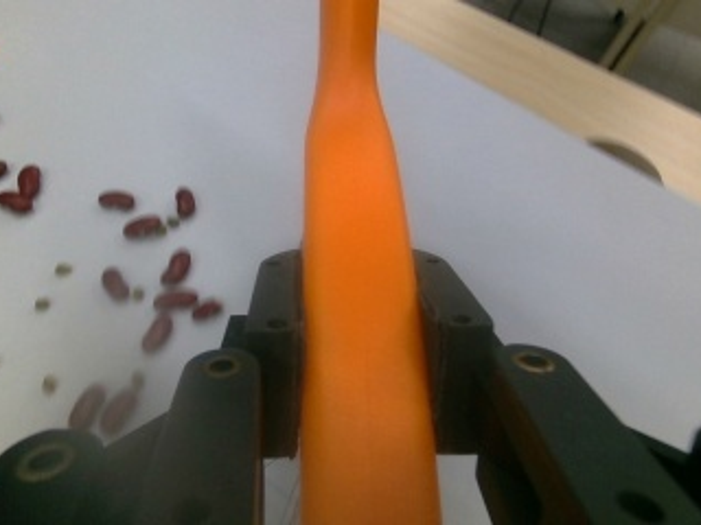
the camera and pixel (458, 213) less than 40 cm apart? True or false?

True

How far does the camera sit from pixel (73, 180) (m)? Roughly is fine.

0.19

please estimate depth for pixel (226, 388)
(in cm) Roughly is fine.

7

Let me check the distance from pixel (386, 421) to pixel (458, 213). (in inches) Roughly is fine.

6

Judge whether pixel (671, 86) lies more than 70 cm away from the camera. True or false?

True

